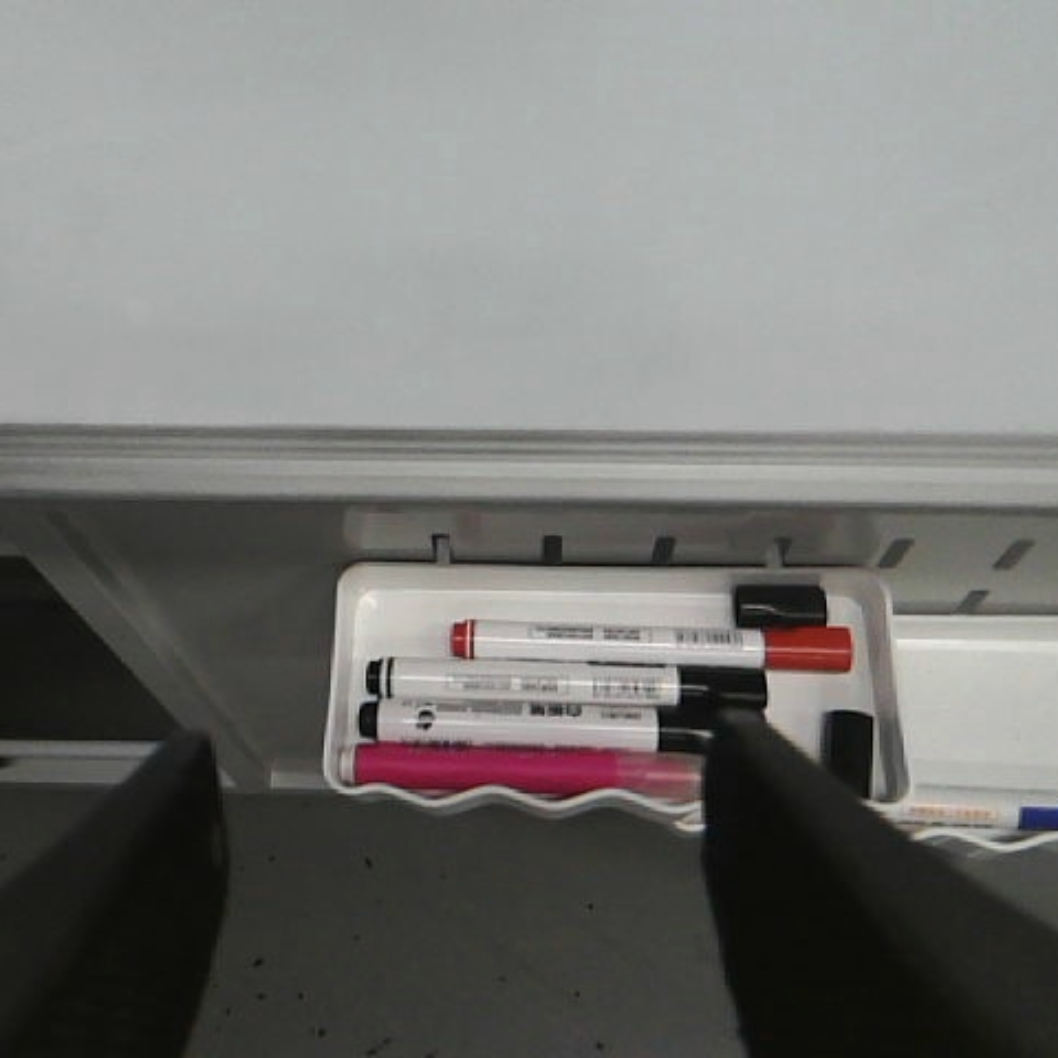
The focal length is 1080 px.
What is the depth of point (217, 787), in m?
0.112
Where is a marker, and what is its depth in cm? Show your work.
Position in the image: (556, 640)
Edges: (450, 642), (851, 649)
Size in pixels = sqrt((851 - 450)^2 + (649 - 642)^2) = 401 px
True size: about 14.3 cm
Distance from the camera = focal length * true size / size in pixels = 1080 * 14.3 / 401 = 38.5 cm
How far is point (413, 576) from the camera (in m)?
0.398
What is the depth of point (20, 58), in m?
0.226
